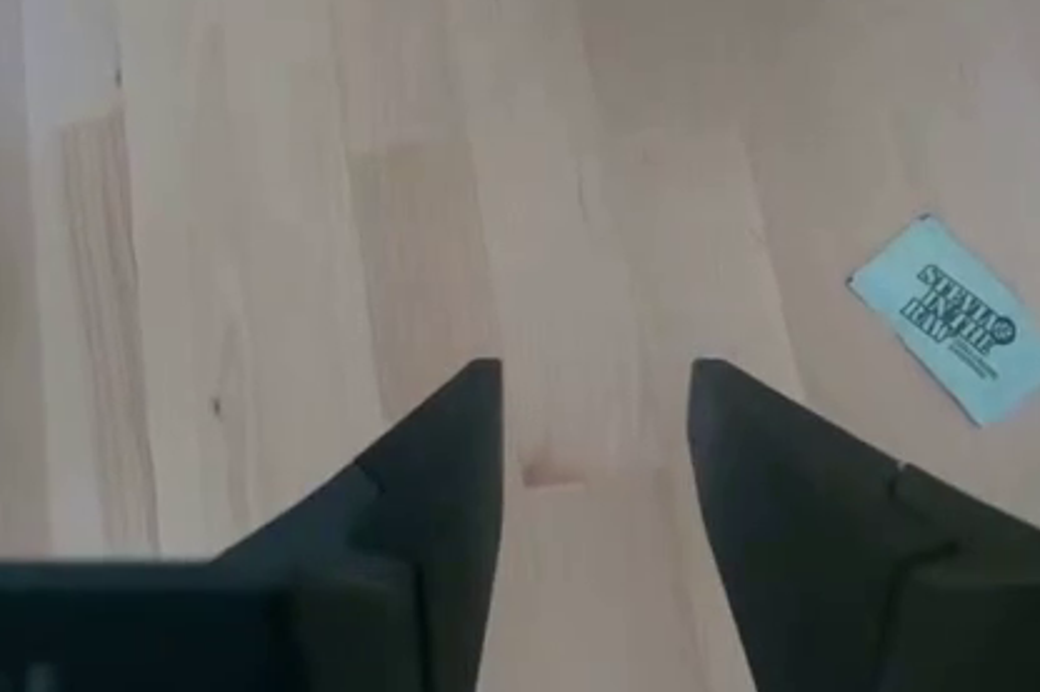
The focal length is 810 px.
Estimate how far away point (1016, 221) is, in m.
0.249
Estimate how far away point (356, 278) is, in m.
0.286
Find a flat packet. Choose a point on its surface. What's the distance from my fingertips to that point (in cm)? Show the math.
Where the fingertips would meet: at (580, 404), depth ≈ 10.9 cm
Flat packet: at (956, 318), depth ≈ 24.7 cm
Forward = object depth − fingertip depth = 24.7 − 10.9 = 13.8 cm
Right of the fingertips ≈ 13.0 cm
Down from the fingertips ≈ -0.3 cm
Distance = √(forward² + right² + down²) = √(13.8² + 13.0² + (-0.3)²) = 19.0 cm
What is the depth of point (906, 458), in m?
0.244
